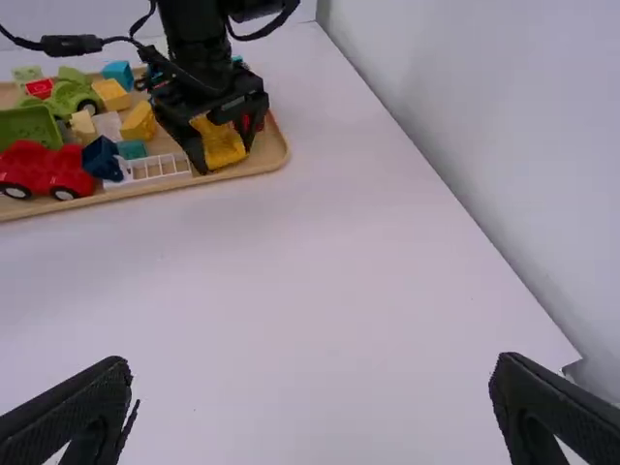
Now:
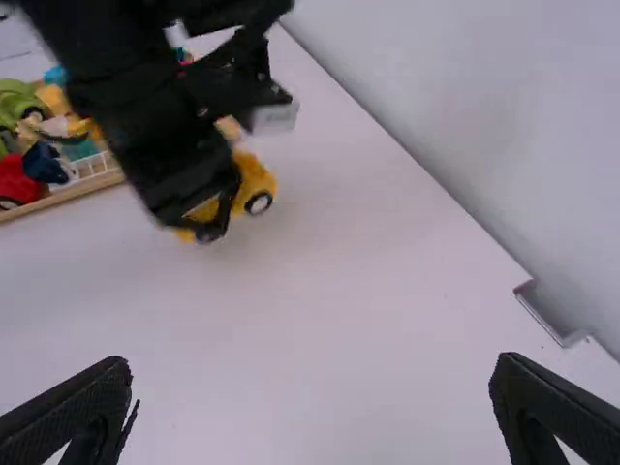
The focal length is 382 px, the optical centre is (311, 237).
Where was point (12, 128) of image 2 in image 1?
[65, 119]
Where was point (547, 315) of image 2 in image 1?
hidden
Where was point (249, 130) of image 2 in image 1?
moved
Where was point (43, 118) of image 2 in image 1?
[96, 112]
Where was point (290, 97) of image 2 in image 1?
moved
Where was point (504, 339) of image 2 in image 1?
hidden
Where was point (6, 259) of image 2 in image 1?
[54, 252]
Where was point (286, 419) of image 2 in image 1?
out of view
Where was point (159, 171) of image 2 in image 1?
moved
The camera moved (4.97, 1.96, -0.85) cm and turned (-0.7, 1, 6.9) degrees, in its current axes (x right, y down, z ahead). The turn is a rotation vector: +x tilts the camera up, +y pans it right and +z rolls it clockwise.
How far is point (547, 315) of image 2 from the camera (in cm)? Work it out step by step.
Same point in image 1: hidden, so can't triangulate
Depth ≈ 35.4 cm
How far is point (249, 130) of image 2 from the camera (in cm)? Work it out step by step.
Same point in image 1: it moved, so can't triangulate
Depth ≈ 27.8 cm
